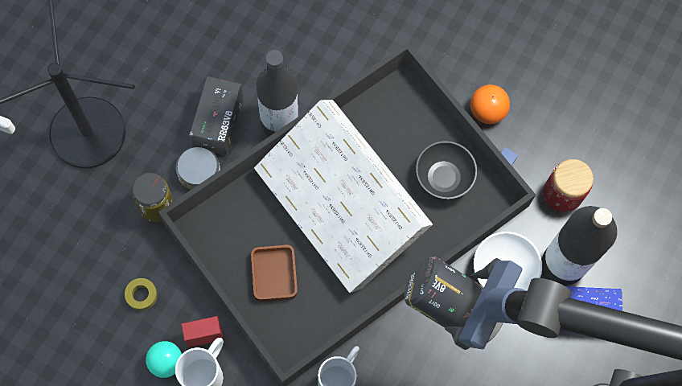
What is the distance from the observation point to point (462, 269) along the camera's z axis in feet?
7.084

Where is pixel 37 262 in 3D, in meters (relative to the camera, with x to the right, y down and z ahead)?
(-0.586, 0.134, 2.145)

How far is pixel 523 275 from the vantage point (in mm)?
2152

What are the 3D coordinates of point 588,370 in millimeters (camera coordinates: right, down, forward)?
(468, 336, 2103)

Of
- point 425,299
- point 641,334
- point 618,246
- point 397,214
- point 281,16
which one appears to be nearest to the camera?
point 641,334

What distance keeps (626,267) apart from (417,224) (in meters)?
0.451

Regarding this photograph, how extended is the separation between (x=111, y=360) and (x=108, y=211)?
0.969ft

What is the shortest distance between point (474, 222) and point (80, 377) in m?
0.810

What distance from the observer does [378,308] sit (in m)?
2.055

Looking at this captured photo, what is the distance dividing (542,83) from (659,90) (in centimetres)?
24.1

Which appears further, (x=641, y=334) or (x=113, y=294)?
(x=113, y=294)

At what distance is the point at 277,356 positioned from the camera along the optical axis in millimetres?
2095

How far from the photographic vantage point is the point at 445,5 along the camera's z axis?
92.07 inches

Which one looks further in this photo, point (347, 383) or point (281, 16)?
point (281, 16)

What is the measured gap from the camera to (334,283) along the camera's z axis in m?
2.142

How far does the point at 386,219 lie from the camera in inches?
80.66

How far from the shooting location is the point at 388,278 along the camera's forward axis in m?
2.147
